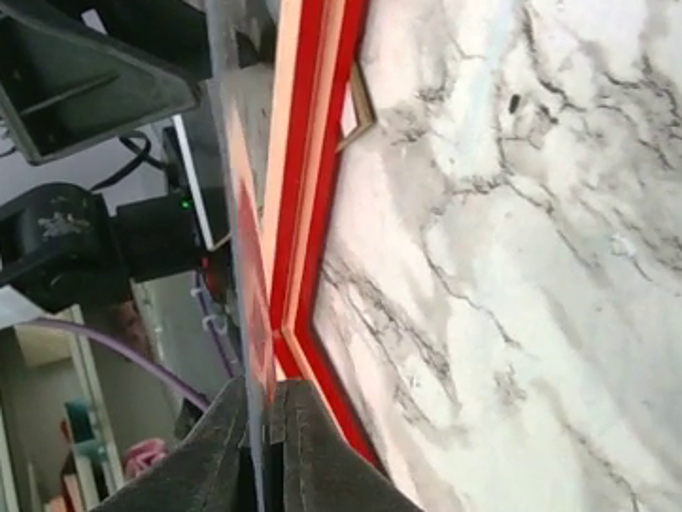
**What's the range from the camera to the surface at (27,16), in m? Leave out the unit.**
0.298

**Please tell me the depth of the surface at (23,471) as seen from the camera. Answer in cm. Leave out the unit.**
239.5

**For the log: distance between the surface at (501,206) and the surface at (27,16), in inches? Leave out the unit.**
8.2

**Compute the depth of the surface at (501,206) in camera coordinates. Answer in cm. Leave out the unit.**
21.5

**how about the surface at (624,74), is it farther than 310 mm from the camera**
No

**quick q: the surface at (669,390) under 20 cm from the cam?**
Yes

